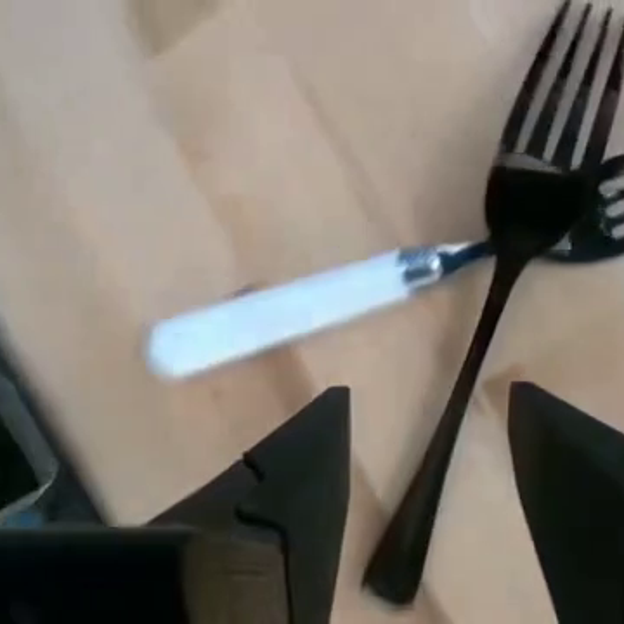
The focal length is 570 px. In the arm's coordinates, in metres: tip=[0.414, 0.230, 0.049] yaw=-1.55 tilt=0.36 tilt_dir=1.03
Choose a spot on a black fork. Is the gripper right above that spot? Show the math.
Black fork: at (479, 342)
Spot straight below the gripper: (469, 355)
Error right in the image ≈ 0.002 m
Error up in the image ≈ 0.004 m
Image right, in the arm's axes = (cos(yaw), sin(yaw)) = (cos(-1.55), sin(-1.55)) = (0.021, -1.000)
Image up, in the arm's axes = (-sin(yaw), cos(yaw)) = (1.000, 0.021)
Move = error right × image right + error up × image up = 0.002 × (0.021, -1.000) + 0.004 × (1.000, 0.021) = (0.004, -0.002) m
New position = tip + move = (0.414, 0.230) + (0.004, -0.002) = (0.418, 0.228) m
Distance to move = √(0.004² + (-0.002)²) = 0.004 m
Lined up (within 0.02 m)? 0.004 < 0.02, so yes
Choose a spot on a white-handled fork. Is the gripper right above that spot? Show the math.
White-handled fork: at (318, 302)
Spot straight below the gripper: (469, 355)
Error right in the image ≈ -0.043 m
Error up in the image ≈ 0.014 m
Image right, in the arm's axes = (cos(yaw), sin(yaw)) = (cos(-1.55), sin(-1.55)) = (0.021, -1.000)
Image up, in the arm's axes = (-sin(yaw), cos(yaw)) = (1.000, 0.021)
Move = error right × image right + error up × image up = -0.043 × (0.021, -1.000) + 0.014 × (1.000, 0.021) = (0.013, 0.043) m
New position = tip + move = (0.414, 0.230) + (0.013, 0.043) = (0.427, 0.273) m
Distance to move = √(0.013² + 0.043²) = 0.045 m
Lined up (within 0.02 m)? 0.045 ≥ 0.02, so no
